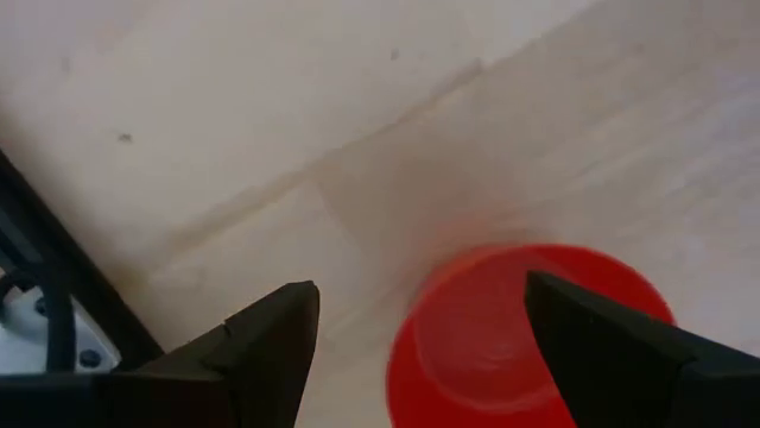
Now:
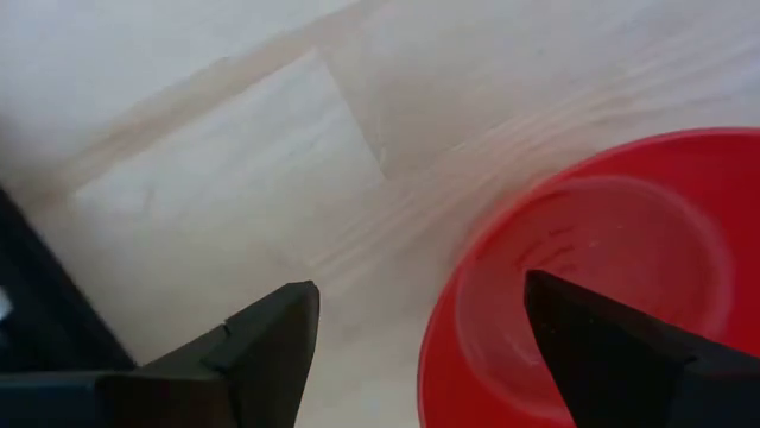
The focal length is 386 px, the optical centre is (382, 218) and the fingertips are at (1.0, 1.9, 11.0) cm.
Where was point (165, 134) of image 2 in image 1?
[213, 236]
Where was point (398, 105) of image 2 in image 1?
[367, 213]
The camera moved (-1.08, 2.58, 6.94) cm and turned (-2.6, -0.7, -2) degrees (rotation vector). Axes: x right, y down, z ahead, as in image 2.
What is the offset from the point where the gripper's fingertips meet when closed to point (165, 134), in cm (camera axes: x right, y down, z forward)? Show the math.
Match in image 1: (213, 236)
Lens distortion: small
Without the rotation = (213, 236) rotated by (2.6, 0.7, 2) degrees = (218, 213)
Shift in y = 213 − 134 = 79 px
Pixels from centre = 213 − 218 = -5 px
Depth = (focal length × move down − pixels from centre × move ahead) ÷ shift = (386 × 2.58 − (-5) × 6.94) ÷ 79 = (995.88 − (-34.7)) ÷ 79 = 1030.58 ÷ 79 = 13.0 cm
Right of the camera = (x − centre x) × depth ÷ focal length = (165 − 382) × 13.0 ÷ 386 = -7.3 cm
Down from the camera = (y − centre y) × depth ÷ focal length = (134 − 218) × 13.0 ÷ 386 = -2.8 cm
Offset = (right, down, depth) − fingertips = (-7.3, -2.8, 13.0) − (1.0, 1.9, 11.0) = (-8.3, -4.7, 2.0) cm
Between the fingers? no
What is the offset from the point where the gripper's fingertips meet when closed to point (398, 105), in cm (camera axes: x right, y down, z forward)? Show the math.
Match in image 1: (367, 213)
Lens distortion: small
Without the rotation = (367, 213) rotated by (2.6, 0.7, 2) degrees = (372, 195)
Shift in y = 195 − 105 = 90 px
Pixels from centre = 195 − 218 = -23 px
Depth = (focal length × move down − pixels from centre × move ahead) ÷ shift = (386 × 2.58 − (-23) × 6.94) ÷ 90 = (995.88 − (-159.62)) ÷ 90 = 1155.5 ÷ 90 = 12.8 cm
Right of the camera = (x − centre x) × depth ÷ focal length = (398 − 382) × 12.8 ÷ 386 = 0.5 cm
Down from the camera = (y − centre y) × depth ÷ focal length = (105 − 218) × 12.8 ÷ 386 = -3.7 cm
Offset = (right, down, depth) − fingertips = (0.5, -3.7, 12.8) − (1.0, 1.9, 11.0) = (-0.5, -5.6, 1.8) cm
Between the fingers? no
